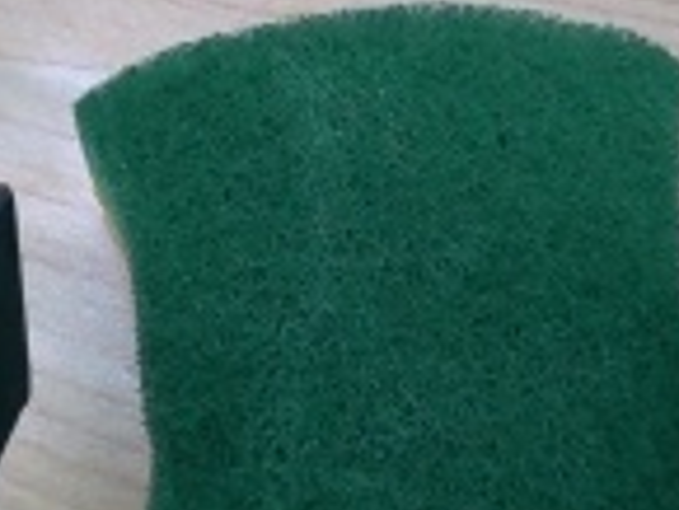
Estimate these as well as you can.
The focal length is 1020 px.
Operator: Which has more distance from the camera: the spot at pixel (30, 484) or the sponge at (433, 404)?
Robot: The spot at pixel (30, 484) is deeper.
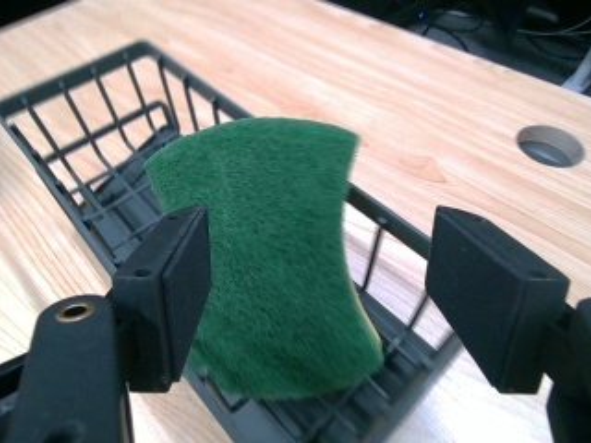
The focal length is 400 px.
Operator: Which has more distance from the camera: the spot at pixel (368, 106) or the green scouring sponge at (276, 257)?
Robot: The spot at pixel (368, 106) is deeper.
